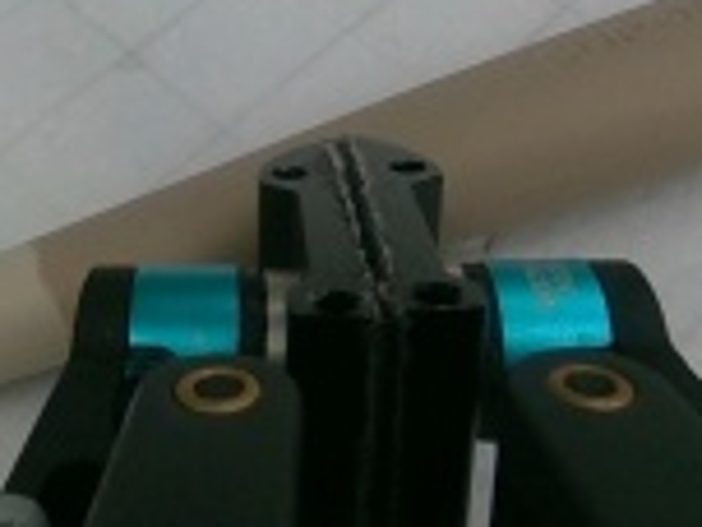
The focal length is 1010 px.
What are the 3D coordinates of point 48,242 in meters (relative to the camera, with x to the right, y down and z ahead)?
(-0.030, -0.002, 0.098)

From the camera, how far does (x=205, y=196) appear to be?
10.1 centimetres

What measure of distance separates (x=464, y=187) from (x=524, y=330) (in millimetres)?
26

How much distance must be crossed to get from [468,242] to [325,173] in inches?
0.80

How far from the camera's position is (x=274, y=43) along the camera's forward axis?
5.44 inches

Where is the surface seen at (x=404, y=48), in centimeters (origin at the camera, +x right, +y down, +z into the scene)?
(0.7, -3.0, 13.8)

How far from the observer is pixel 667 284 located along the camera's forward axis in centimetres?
12.1

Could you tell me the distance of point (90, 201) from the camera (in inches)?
4.92

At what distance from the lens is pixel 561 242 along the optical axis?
0.108 metres

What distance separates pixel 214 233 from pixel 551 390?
1.66 inches

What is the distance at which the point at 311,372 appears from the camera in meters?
0.076

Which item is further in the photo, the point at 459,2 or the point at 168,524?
the point at 459,2

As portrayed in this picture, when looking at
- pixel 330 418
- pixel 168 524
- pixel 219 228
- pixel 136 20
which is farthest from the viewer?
pixel 136 20

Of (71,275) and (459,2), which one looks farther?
(459,2)

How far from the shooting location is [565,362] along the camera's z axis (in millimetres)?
73

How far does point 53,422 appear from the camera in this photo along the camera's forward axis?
73 millimetres

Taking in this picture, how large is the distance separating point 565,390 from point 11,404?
5.5 centimetres

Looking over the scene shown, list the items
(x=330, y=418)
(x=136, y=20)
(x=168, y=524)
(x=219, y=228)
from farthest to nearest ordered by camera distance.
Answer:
(x=136, y=20) > (x=219, y=228) > (x=330, y=418) > (x=168, y=524)

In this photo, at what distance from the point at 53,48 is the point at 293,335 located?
0.081 meters

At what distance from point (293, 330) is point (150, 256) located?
0.096 ft

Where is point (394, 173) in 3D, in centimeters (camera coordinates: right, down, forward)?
(0.4, -0.8, 9.2)

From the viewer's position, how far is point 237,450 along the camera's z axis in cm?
6.3
